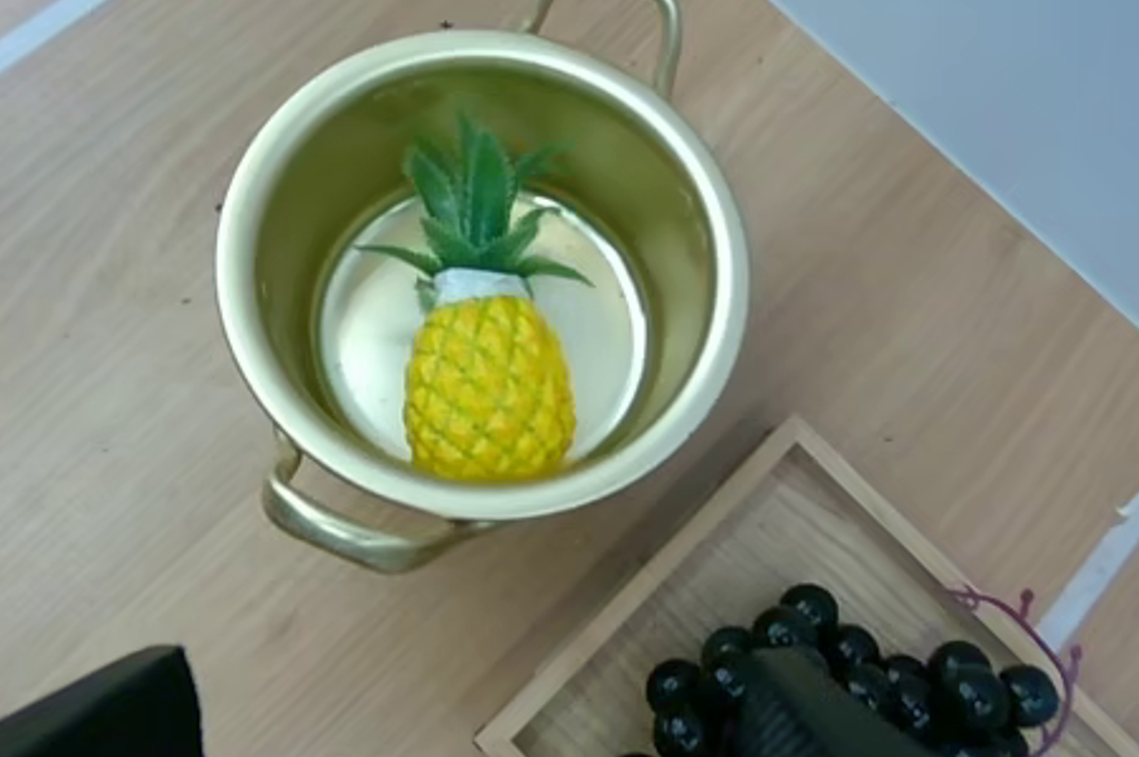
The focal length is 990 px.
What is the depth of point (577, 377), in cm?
36.3
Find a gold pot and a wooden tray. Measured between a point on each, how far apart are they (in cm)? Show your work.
Gold pot: at (319, 316), depth ≈ 35.8 cm
Wooden tray: at (791, 518), depth ≈ 35.9 cm
Offset in the image plane ≈ 18.7 cm
Depth offset = 35.9 - 35.8 = 0.1 cm
Distance = √(offset in the image plane² + depth offset²) = √(18.7² + 0.1²) = 18.7 cm
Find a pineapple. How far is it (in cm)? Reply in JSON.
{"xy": [488, 417], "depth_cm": 30.6}
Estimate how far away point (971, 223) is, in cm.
41.2
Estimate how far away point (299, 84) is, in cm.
39.0
